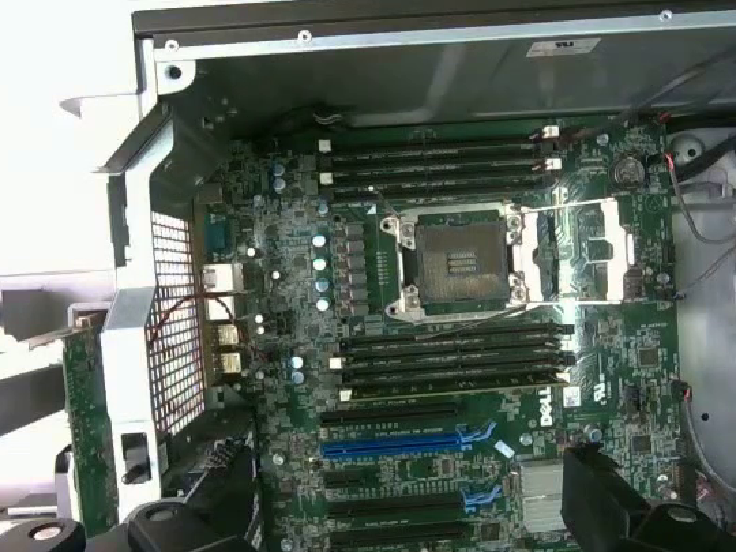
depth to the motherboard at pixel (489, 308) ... 353 mm
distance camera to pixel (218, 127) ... 289 mm
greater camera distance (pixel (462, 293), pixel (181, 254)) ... pixel (462, 293)
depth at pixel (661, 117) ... 352 mm
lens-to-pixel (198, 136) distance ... 255 mm
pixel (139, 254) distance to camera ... 218 mm
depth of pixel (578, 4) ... 203 mm
